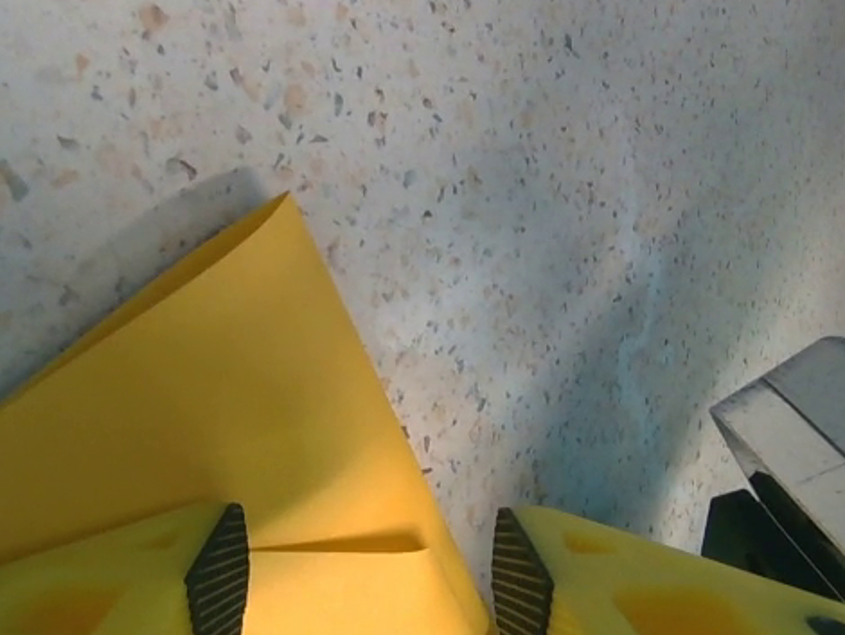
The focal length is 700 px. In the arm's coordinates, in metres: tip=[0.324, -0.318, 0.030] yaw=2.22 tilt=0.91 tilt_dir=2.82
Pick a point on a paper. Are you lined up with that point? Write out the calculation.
Paper: at (229, 385)
Spot straight below the gripper: (292, 511)
Error right in the picture ≈ -0.011 m
Error up in the picture ≈ 0.020 m
Picture right, in the arm's axes = (cos(yaw), sin(yaw)) = (cos(2.22), sin(2.22)) = (-0.605, 0.797)
Picture up, in the arm's axes = (-sin(yaw), cos(yaw)) = (-0.797, -0.605)
Move = error right × picture right + error up × picture up = -0.011 × (-0.605, 0.797) + 0.020 × (-0.797, -0.605) = (-0.009, -0.021) m
New position = tip + move = (0.324, -0.318) + (-0.009, -0.021) = (0.315, -0.339) m
Length of the move = √((-0.009)² + (-0.021)²) = 0.023 m
Lined up (within 0.02 m)? 0.023 ≥ 0.02, so no
